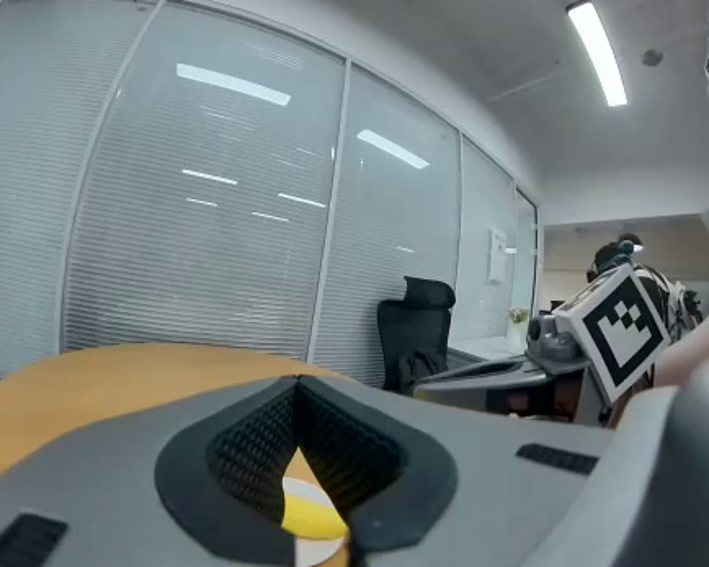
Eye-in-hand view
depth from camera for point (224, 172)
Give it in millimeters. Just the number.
838
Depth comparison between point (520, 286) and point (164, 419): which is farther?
point (520, 286)
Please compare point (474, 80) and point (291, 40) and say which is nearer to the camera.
point (291, 40)
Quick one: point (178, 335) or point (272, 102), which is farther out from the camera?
point (272, 102)
